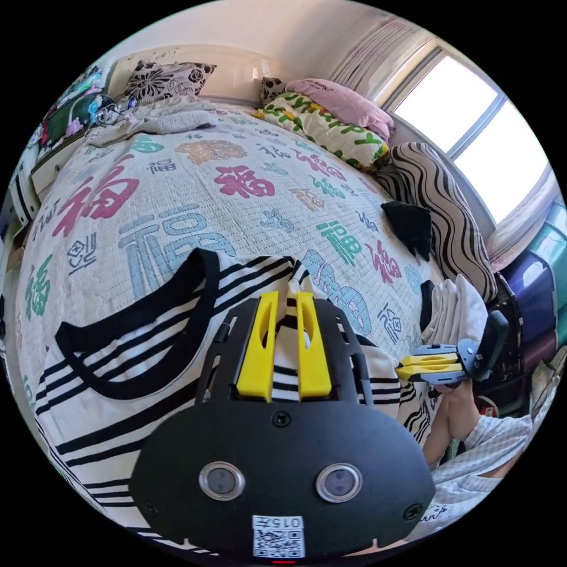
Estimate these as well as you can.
As for the point at x=420, y=283 and the point at x=238, y=272, the farther away is the point at x=420, y=283.
Between the point at x=348, y=156 and the point at x=429, y=315, the greater distance from the camera belongs to the point at x=348, y=156.
From the viewpoint of this photo, the point at x=414, y=259 is 53.0 centimetres away.
The estimated distance from the point at x=282, y=163 to the point at x=238, y=272 is 44.3 centimetres.
The point at x=402, y=212 appears at a camera distance of 48.3 centimetres.
